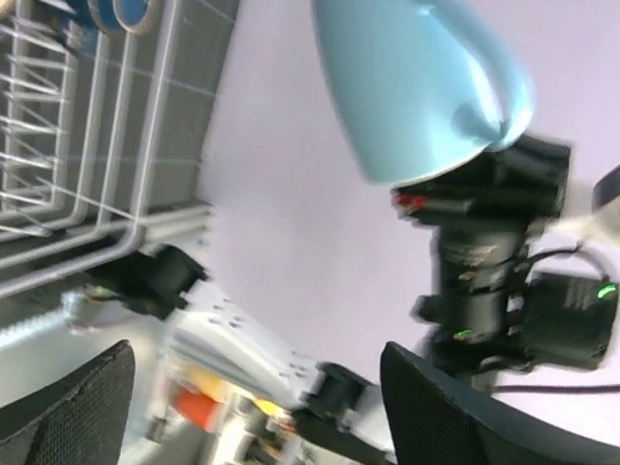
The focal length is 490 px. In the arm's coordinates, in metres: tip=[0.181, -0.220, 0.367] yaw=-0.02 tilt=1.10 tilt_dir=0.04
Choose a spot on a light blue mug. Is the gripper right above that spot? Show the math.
Light blue mug: at (430, 91)
Going straight down, the gripper lands: left of the picture
Error right in the picture ≈ 0.164 m
Error up in the picture ≈ 0.012 m
Picture right, in the arm's axes = (cos(yaw), sin(yaw)) = (cos(-0.02), sin(-0.02)) = (1.000, -0.020)
Picture up, in the arm's axes = (-sin(yaw), cos(yaw)) = (0.020, 1.000)
Move = error right · picture right + error up · picture up = 0.164 · (1.000, -0.020) + 0.012 · (0.020, 1.000) = (0.164, 0.009) m
Target = tip + move = (0.181, -0.220) + (0.164, 0.009) = (0.345, -0.211) m
Distance to move = √(0.164² + 0.009²) = 0.164 m
Lined up (within 0.02 m)? 0.164 ≥ 0.02, so no
